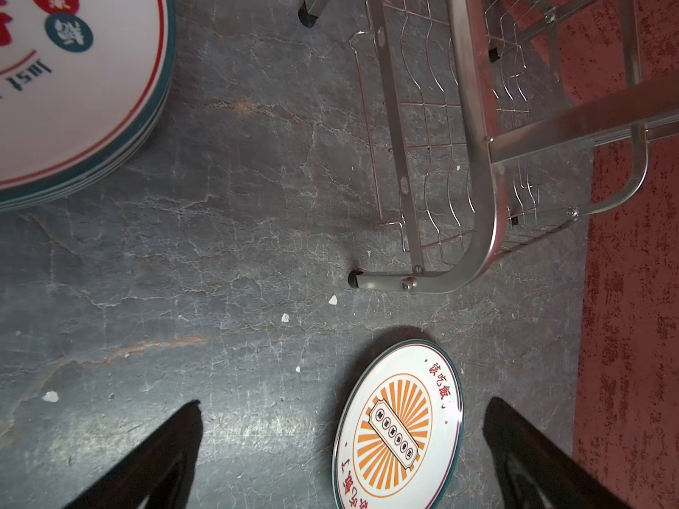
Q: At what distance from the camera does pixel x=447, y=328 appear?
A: It's roughly 14.1 inches from the lens.
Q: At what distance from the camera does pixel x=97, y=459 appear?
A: It's roughly 6.9 inches from the lens.
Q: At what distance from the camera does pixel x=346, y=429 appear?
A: It's roughly 10.3 inches from the lens.
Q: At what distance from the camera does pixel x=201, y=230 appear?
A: It's roughly 8.2 inches from the lens.
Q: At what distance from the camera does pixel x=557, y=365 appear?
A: It's roughly 20.5 inches from the lens.
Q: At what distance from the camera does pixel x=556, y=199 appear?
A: It's roughly 20.9 inches from the lens.
